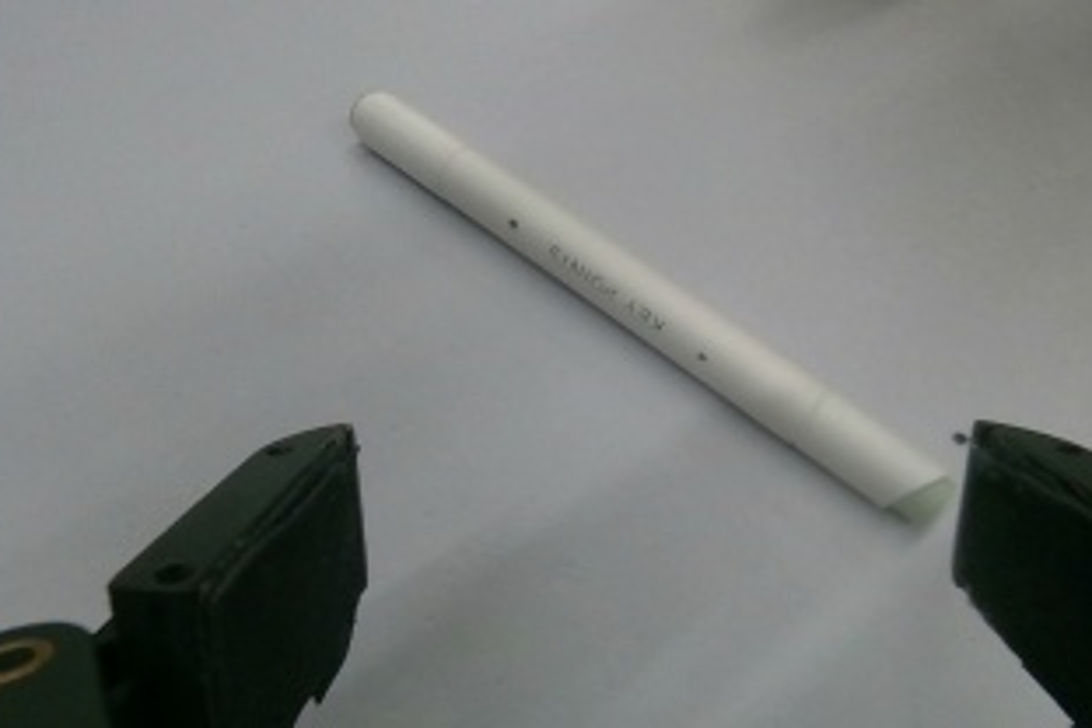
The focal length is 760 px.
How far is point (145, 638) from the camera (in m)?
0.063
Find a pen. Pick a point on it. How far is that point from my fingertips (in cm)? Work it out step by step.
Where the fingertips would meet: at (643, 470), depth ≈ 11.4 cm
Pen: at (642, 299), depth ≈ 14.8 cm
Forward = object depth − fingertip depth = 14.8 − 11.4 = 3.4 cm
Right of the fingertips ≈ 0.3 cm
Down from the fingertips ≈ -3.1 cm
Straight-line distance = √(forward² + right² + down²) = √(3.4² + 0.3² + (-3.1)²) = 4.6 cm
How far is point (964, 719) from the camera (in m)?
0.127
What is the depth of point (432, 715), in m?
0.119
